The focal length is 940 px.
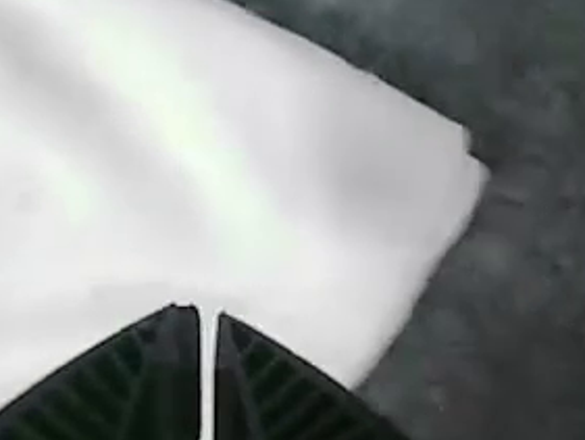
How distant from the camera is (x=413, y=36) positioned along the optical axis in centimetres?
15.7

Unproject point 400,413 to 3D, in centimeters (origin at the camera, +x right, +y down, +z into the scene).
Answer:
(2.2, 3.9, 18.9)

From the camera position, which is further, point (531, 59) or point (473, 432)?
point (473, 432)

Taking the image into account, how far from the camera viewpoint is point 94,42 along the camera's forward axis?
0.510 ft

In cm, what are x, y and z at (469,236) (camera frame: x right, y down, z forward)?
(3.2, 0.3, 17.3)

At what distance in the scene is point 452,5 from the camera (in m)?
0.15

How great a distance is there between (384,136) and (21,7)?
0.07 metres

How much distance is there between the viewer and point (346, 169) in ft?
0.55

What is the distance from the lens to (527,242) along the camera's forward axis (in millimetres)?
174

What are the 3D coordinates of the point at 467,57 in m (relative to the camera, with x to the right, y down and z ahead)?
(0.030, -0.028, 0.159)

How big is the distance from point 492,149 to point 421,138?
0.01 metres

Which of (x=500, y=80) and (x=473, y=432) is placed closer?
(x=500, y=80)

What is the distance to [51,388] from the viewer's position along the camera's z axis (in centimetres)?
10.9

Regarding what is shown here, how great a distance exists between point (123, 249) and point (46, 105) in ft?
0.10

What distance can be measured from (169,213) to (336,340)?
4.1cm

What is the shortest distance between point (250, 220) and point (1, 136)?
4.6 cm

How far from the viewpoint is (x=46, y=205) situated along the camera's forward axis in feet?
0.55

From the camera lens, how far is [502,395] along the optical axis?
188mm

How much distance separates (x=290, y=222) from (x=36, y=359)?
0.06 meters

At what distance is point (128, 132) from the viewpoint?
0.16 m

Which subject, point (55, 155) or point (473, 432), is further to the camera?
point (473, 432)
